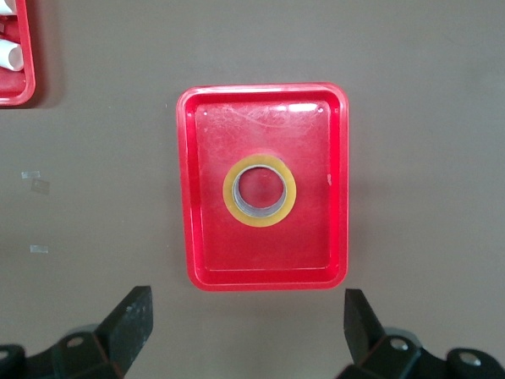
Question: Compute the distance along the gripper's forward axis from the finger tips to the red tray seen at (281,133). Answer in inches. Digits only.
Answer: 15.1

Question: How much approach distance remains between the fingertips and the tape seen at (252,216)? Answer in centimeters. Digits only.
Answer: 33.9

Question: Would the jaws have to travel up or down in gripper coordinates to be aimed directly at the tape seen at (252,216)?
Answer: down

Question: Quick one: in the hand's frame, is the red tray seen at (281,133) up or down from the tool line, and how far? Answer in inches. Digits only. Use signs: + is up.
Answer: 3.5

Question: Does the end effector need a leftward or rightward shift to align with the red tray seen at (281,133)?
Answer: right

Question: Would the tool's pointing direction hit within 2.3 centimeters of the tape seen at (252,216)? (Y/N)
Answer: N.

